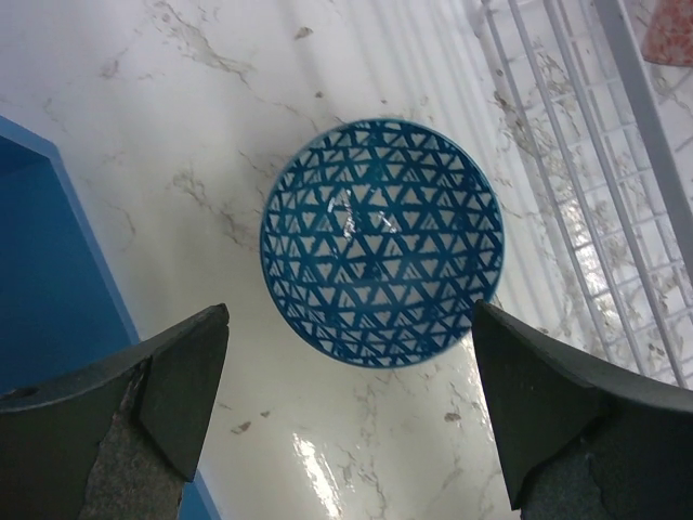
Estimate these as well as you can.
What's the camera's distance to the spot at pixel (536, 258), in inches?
10.8
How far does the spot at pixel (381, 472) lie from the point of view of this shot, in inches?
10.1
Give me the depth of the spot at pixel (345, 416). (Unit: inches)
10.0
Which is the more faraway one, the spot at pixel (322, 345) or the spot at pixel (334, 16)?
spot at pixel (334, 16)
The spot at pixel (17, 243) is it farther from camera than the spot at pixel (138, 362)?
Yes.
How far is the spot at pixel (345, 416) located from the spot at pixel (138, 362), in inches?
7.1
